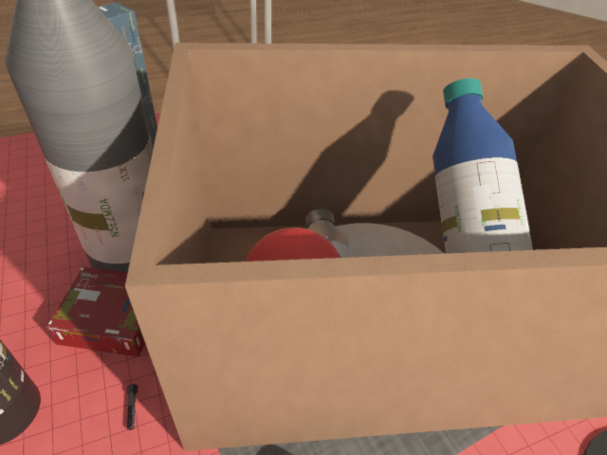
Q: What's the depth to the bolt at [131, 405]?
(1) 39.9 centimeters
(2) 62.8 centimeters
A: (1) 39.9 centimeters
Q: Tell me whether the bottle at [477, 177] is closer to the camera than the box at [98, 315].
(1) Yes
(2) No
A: (1) Yes
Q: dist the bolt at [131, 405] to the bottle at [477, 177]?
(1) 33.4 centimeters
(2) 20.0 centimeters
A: (1) 33.4 centimeters
